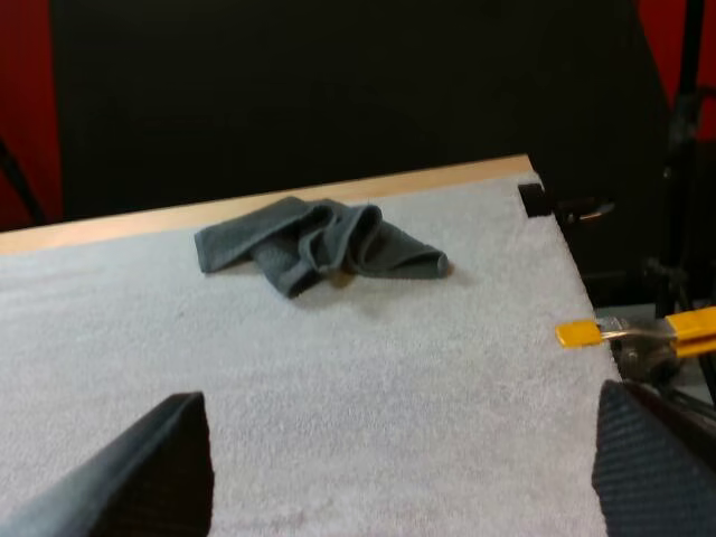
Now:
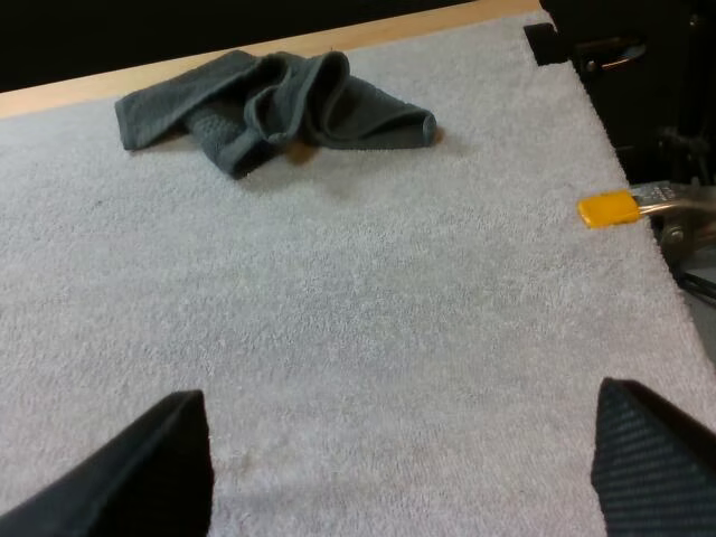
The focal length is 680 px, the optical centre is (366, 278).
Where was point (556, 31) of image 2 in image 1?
[543, 191]
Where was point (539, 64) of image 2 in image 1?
[529, 216]
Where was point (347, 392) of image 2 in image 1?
[377, 467]
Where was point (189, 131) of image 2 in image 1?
[253, 259]
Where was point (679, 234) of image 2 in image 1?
[634, 354]
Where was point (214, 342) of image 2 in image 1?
[275, 426]
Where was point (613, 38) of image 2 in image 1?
[588, 197]
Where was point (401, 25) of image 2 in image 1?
[421, 179]
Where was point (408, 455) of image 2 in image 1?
[424, 515]
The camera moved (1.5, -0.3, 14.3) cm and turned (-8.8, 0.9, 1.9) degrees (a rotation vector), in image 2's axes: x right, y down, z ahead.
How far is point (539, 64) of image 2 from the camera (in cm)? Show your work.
Match in image 1: (529, 216)
Lens distortion: small
Corrected for the turn = (529, 216) rotated by (8.8, -0.9, -1.9) degrees = (518, 103)
Parallax in y = 103 - 64 = 39 px
Pixels from centre = 103 - 278 = -175 px
Depth = (focal length × move down - pixels from centre × move ahead) / parallax = (680 × (-0.3) - (-175) × 14.3) / 39 = (-204 - (-2502.5)) / 39 = 2298.5 / 39 = 58.9 cm
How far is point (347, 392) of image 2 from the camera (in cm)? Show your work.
Match in image 1: (377, 467)
Lens distortion: small
Corrected for the turn = (377, 467) rotated by (8.8, -0.9, -1.9) degrees = (371, 358)
Parallax in y = 358 - 392 = -34 px
Pixels from centre = 358 - 278 = 80 px
Depth = (focal length × move down - pixels from centre × move ahead) / parallax = (680 × (-0.3) - 80 × 14.3) / (-34) = (-204 - 1144) / (-34) = -1348 / (-34) = 39.6 cm
